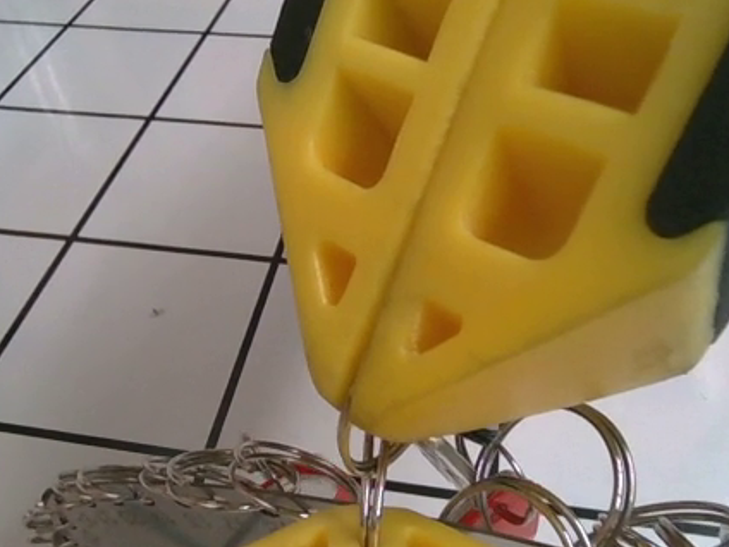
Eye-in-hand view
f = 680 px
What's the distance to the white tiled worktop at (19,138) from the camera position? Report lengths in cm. 37.7
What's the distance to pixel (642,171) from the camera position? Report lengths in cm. 5.4
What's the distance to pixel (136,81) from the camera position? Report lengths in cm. 41.5
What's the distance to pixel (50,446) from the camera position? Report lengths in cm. 24.4
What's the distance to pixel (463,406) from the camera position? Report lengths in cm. 7.0
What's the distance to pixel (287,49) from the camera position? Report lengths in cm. 7.5
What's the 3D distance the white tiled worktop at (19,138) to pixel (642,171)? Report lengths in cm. 39.3
